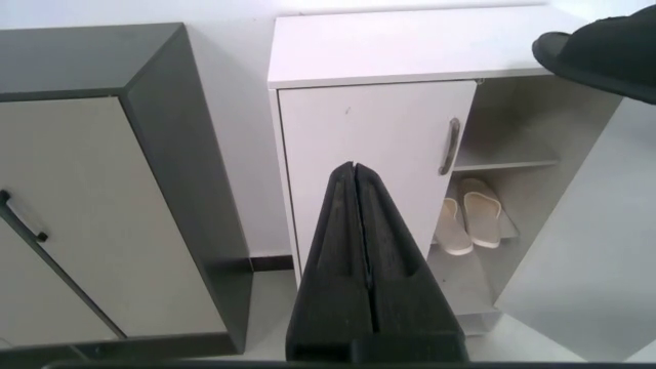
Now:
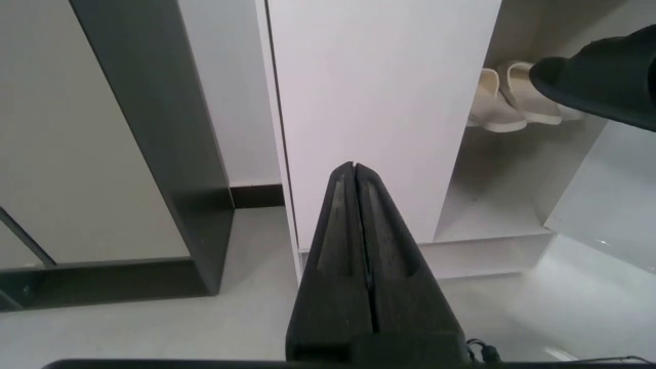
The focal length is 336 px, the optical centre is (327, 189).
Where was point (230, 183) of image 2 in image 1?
[250, 254]
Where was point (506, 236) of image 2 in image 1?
[466, 314]
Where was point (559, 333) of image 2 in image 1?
out of view
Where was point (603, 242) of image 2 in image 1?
[535, 324]
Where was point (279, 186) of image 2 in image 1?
[290, 254]
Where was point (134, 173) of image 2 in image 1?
[194, 287]
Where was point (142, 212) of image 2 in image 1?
[195, 307]
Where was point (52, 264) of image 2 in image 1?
[124, 337]
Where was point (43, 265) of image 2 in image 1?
[117, 338]
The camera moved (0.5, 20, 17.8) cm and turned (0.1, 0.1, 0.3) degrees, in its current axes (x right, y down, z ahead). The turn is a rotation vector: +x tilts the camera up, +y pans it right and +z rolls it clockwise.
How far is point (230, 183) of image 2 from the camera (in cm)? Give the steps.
Same point in image 1: (250, 254)
Lens distortion: small
Without the rotation = (250, 254) rotated by (-0.1, -0.1, -0.3) degrees = (250, 255)
Parallax in y = 255 - 183 = 72 px
Pixels from centre = 255 - 189 = 66 px
Depth = (focal length * move down - pixels from centre * move ahead) / parallax = (336 * 20 - 66 * 17.8) / 72 = (6720 - 1174.8) / 72 = 5545.2 / 72 = 77.0 cm
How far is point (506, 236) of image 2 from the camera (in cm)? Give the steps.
Same point in image 1: (466, 314)
Lens distortion: small
Without the rotation = (466, 314) rotated by (-0.1, -0.1, -0.3) degrees = (466, 314)
Parallax in y = 314 - 236 = 78 px
Pixels from centre = 314 - 189 = 125 px
Depth = (focal length * move down - pixels from centre * move ahead) / parallax = (336 * 20 - 125 * 17.8) / 78 = (6720 - 2225) / 78 = 4495 / 78 = 57.6 cm
